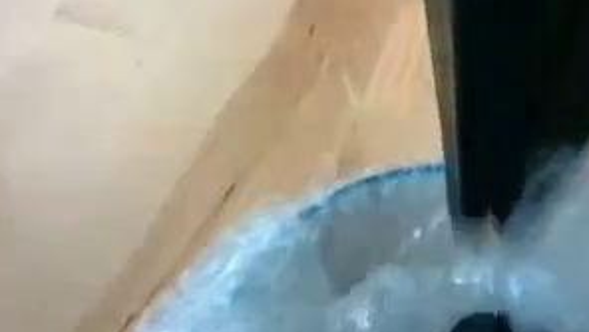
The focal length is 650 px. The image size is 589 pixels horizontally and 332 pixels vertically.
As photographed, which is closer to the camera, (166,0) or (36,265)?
(36,265)

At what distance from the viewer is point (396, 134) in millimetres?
256

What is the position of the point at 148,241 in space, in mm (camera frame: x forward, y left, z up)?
(226, 46, -26)

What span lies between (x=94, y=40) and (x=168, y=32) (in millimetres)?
28

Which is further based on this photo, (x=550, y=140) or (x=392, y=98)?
(x=392, y=98)

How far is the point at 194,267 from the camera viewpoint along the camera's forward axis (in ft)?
0.716

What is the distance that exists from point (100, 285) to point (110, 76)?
9.2cm

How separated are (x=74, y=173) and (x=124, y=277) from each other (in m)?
0.046

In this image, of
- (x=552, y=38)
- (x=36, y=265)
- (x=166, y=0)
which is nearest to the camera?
(x=552, y=38)

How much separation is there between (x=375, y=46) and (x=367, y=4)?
0.028 m

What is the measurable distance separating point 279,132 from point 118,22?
87 mm

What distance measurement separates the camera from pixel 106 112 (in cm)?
26.1

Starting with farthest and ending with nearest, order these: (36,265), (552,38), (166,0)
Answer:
(166,0) → (36,265) → (552,38)

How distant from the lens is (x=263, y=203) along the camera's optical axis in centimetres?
23.5

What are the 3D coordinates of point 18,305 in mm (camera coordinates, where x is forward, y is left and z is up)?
(212, 81, -43)

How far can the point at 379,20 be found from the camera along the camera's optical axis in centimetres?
29.7

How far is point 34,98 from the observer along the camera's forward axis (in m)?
0.265

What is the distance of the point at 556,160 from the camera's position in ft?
0.279

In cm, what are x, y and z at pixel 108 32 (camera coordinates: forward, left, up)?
(28.8, 7.2, 5.3)

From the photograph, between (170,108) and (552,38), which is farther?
(170,108)

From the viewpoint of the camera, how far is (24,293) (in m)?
0.215

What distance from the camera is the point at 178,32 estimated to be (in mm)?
289

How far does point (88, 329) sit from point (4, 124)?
90 millimetres
